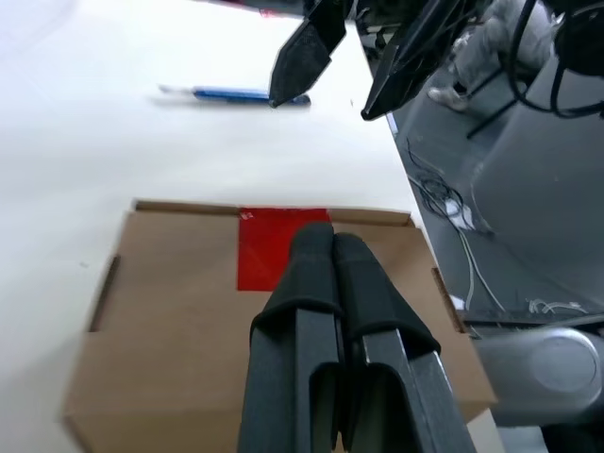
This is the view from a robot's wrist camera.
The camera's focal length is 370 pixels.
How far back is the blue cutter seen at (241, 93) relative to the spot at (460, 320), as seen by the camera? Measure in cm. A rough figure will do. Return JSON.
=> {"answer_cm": 21}
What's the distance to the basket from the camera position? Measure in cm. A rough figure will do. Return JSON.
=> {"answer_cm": null}
